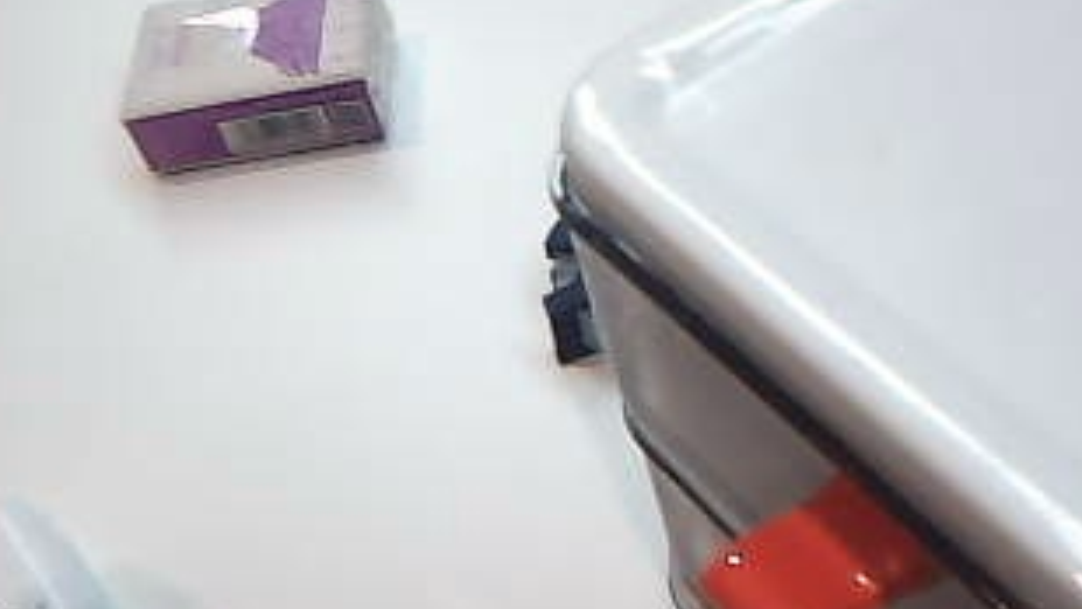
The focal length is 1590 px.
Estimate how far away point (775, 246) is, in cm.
18.9
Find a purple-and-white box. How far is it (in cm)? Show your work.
Location: (260, 82)
Opposite edges: (124, 95), (390, 53)
Span in the image = sqrt((390 - 124)**2 + (95 - 53)**2) = 269 px
Actual span ~ 8.0 cm
Distance = focal length * actual span / span in the image = 1590 * 8.0 / 269 = 47.3 cm
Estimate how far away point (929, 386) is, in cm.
17.0
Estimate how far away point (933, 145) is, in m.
0.194
